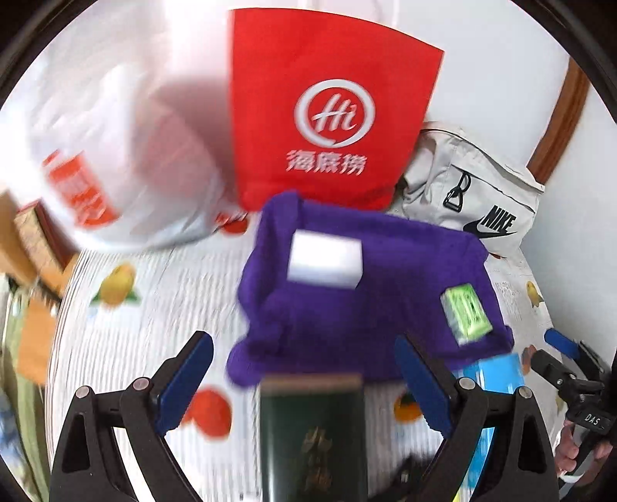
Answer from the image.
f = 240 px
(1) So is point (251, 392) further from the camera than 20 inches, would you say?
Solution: Nope.
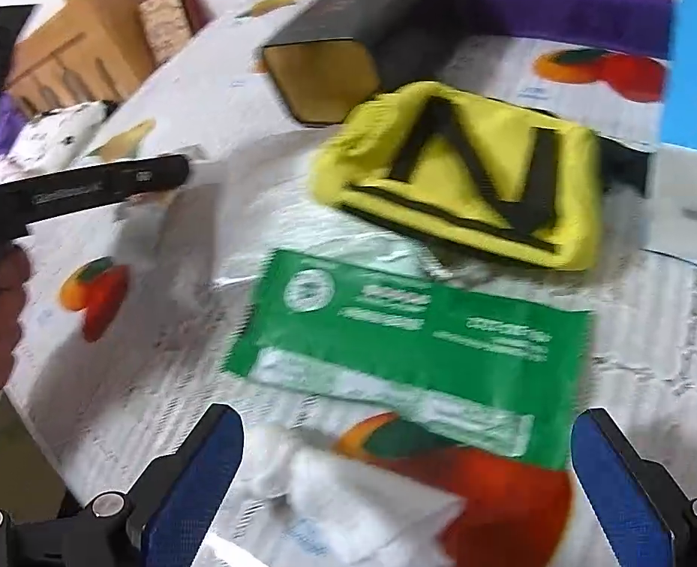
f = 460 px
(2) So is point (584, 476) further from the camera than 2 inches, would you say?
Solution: Yep.
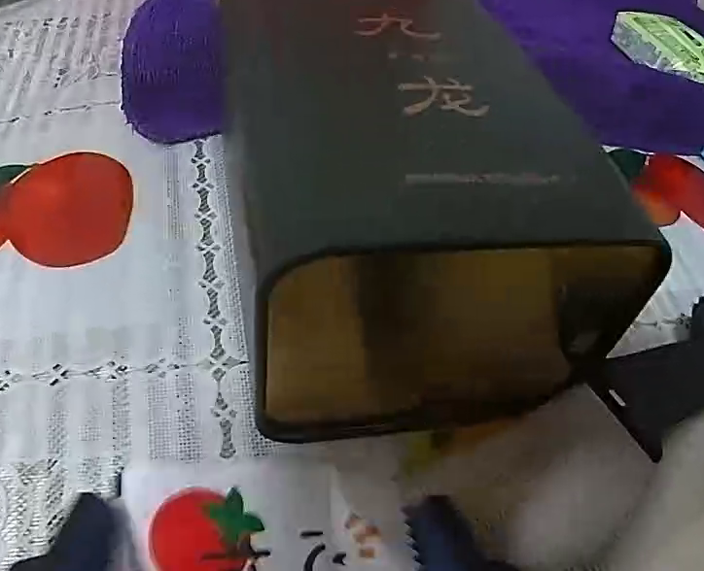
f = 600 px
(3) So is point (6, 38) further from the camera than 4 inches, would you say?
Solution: Yep.
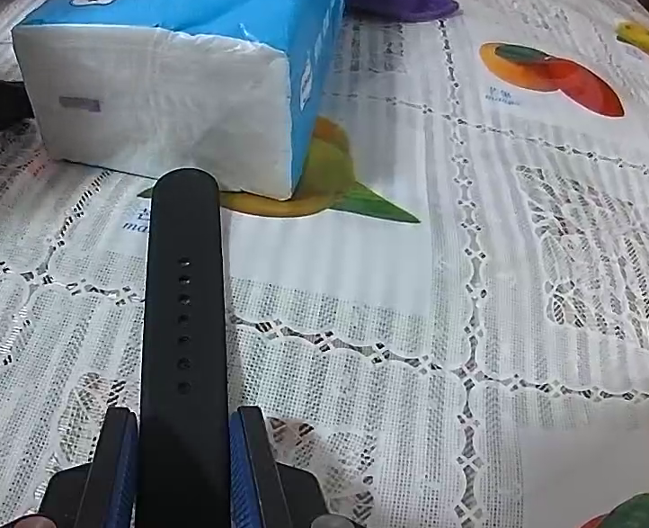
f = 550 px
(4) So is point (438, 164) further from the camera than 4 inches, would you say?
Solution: Yep.
